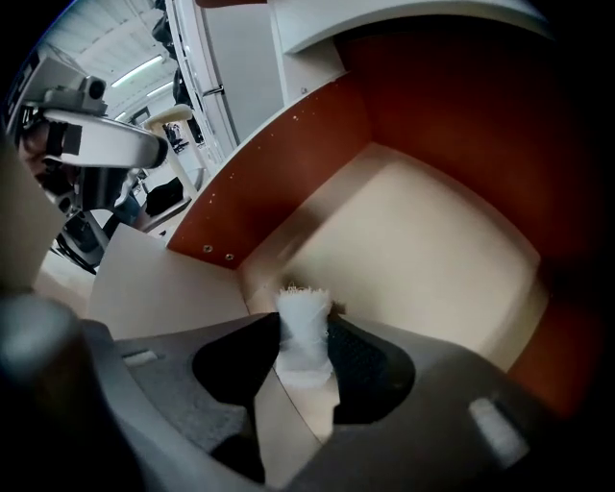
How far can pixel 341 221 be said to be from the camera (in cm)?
14.3

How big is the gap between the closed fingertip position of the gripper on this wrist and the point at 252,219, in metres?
0.102

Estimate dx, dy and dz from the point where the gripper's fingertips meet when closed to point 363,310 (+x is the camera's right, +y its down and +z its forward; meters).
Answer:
(0.057, 0.002, 0.005)

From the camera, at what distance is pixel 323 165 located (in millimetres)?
147

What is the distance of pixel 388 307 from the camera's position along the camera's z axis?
0.342 ft

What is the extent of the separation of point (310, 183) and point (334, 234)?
0.065m

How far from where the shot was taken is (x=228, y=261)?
168 millimetres

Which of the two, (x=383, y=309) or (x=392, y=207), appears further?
(x=392, y=207)

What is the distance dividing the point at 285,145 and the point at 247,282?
15.6cm

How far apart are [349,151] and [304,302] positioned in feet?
0.550

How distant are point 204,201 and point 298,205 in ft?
0.323

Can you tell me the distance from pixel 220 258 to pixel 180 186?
18.40 inches

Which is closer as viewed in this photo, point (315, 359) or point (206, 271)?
point (315, 359)

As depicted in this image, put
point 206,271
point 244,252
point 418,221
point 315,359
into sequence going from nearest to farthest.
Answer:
point 315,359, point 418,221, point 206,271, point 244,252

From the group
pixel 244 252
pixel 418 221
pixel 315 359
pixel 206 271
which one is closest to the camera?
pixel 315 359

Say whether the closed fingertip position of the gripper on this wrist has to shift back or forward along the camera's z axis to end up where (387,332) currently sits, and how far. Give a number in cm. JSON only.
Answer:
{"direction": "back", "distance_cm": 4.9}

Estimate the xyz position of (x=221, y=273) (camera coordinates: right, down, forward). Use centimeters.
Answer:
(-10.1, 3.3, 16.1)

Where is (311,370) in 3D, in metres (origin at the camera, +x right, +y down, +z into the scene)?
(0.005, 0.093, 0.089)

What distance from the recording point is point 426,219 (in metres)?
0.109

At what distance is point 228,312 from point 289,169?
6.32 inches

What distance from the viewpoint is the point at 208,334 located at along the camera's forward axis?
51mm

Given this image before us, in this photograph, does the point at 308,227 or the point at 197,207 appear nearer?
the point at 197,207

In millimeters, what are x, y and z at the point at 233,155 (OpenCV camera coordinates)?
(-58, -73, 99)

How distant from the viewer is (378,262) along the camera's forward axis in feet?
0.388

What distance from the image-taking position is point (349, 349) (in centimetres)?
6.6

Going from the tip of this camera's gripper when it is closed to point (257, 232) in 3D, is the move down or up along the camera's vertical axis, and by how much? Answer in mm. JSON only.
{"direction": "up", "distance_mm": 69}

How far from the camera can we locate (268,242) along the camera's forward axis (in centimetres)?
17.3
